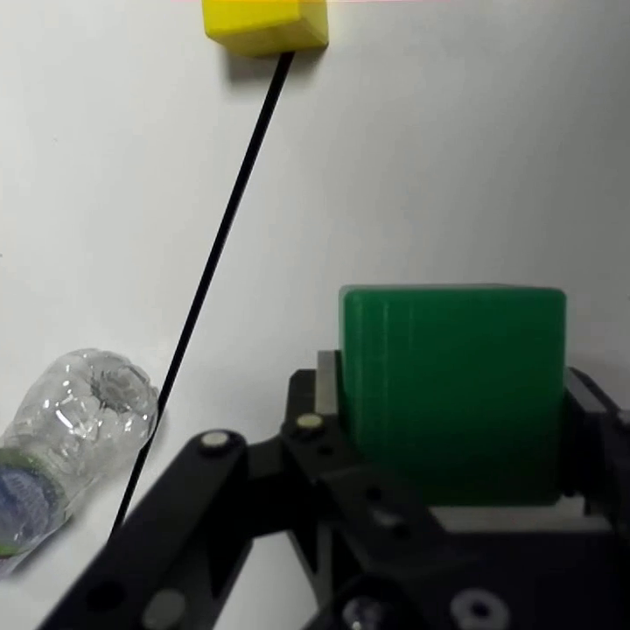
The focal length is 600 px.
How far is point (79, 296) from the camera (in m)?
0.394
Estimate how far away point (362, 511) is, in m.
0.092
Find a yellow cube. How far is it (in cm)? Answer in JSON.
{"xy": [260, 27], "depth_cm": 27.9}
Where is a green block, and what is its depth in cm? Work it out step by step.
Location: (451, 348)
Opposite edges: (343, 395), (563, 395)
Size in pixels = 563 − 343 = 220 px
Real size ≈ 5.0 cm
Depth = focal length × real size / size in pixels = 600 × 5.0 / 220 = 13.6 cm
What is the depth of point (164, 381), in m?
0.390
